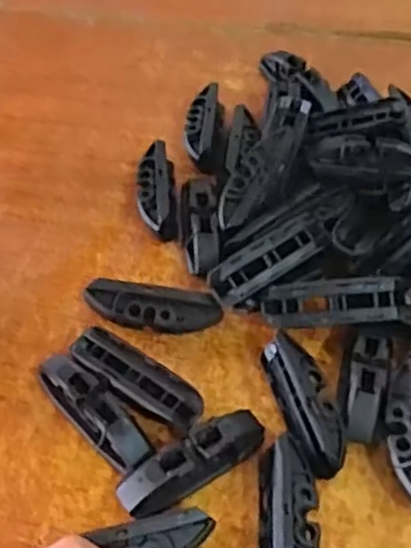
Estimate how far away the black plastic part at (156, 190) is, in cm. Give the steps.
Edge pixels: (157, 139), (161, 240)
Actual span ≈ 6.1 cm
Apparent span = sqrt((161 - 157)^2 + (240 - 139)^2) = 101 px
Focal length ≈ 730 px
Depth = focal length * actual span / apparent span = 730 * 6.1 / 101 = 44.1 cm
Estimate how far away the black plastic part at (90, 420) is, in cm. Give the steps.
Edge pixels: (47, 358), (141, 463)
Actual span ≈ 6.7 cm
Apparent span = sqrt((141 - 47)^2 + (463 - 358)^2) = 141 px
Depth = focal length * actual span / apparent span = 730 * 6.7 / 141 = 34.7 cm
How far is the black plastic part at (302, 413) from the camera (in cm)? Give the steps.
Edge pixels: (276, 333), (335, 475)
Actual span ≈ 7.2 cm
Apparent span = sqrt((335 - 276)^2 + (475 - 333)^2) = 154 px
Depth = focal length * actual span / apparent span = 730 * 7.2 / 154 = 34.1 cm
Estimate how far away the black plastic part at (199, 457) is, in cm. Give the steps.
Edge pixels: (123, 506), (257, 418)
Actual span ≈ 7.3 cm
Apparent span = sqrt((257 - 123)^2 + (506 - 418)^2) = 160 px
Depth = focal length * actual span / apparent span = 730 * 7.3 / 160 = 33.3 cm
